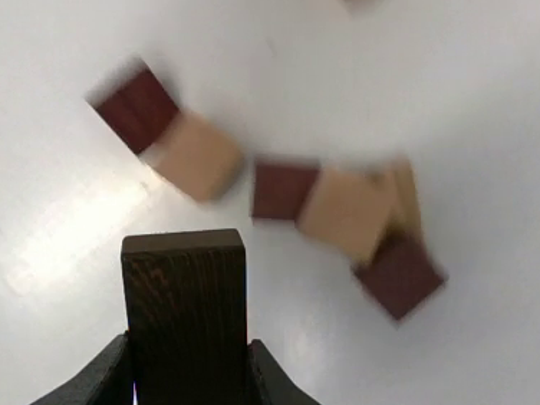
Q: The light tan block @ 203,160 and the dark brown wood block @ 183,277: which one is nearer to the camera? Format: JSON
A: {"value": "dark brown wood block"}
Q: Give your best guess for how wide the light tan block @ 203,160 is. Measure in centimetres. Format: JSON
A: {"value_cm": 3.5}
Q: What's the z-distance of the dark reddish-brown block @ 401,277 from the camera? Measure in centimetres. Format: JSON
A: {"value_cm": 23.7}
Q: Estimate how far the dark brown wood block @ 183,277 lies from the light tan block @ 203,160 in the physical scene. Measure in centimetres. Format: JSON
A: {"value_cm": 11.1}
